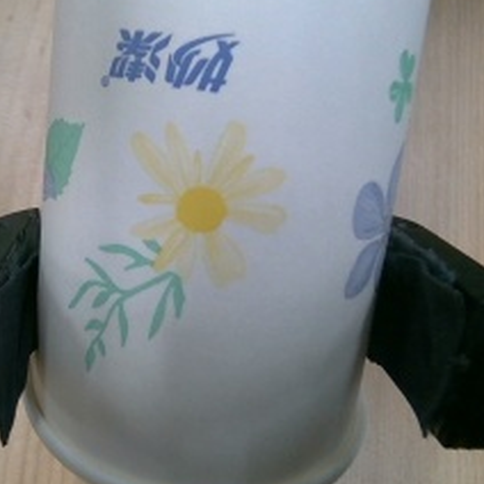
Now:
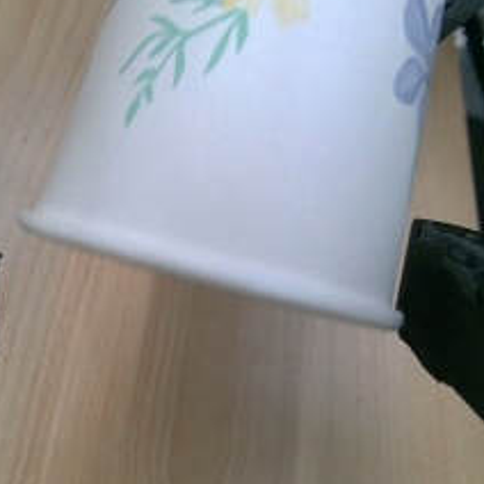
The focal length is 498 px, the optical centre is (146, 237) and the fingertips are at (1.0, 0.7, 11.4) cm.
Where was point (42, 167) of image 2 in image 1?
[32, 53]
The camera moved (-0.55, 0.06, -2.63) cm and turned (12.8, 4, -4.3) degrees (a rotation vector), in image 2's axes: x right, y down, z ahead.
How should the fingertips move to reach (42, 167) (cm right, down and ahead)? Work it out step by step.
In image 1: (32, 53)
Lens distortion: small
Corrected for the turn = (32, 53) rotated by (-12.8, -4, 4.3) degrees = (12, 161)
Parallax in x = 12 - 42 = -30 px
Pixels from centre = 12 - 146 = -134 px
Depth = (focal length * move right - pixels from centre * move ahead) / parallax = (498 * (-0.55) - (-134) * (-2.63)) / (-30) = (-273.9 - 352.42) / (-30) = -626.32 / (-30) = 20.9 cm
Right of the camera = (x - centre x) * depth / focal length = (42 - 146) * 20.9 / 498 = -4.4 cm
Down from the camera = (y - centre y) * depth / focal length = (167 - 237) * 20.9 / 498 = -2.9 cm
Offset = (right, down, depth) - fingertips = (-4.4, -2.9, 20.9) - (1.0, 0.7, 11.4) = (-5.4, -3.6, 9.5) cm
Between the fingers? no
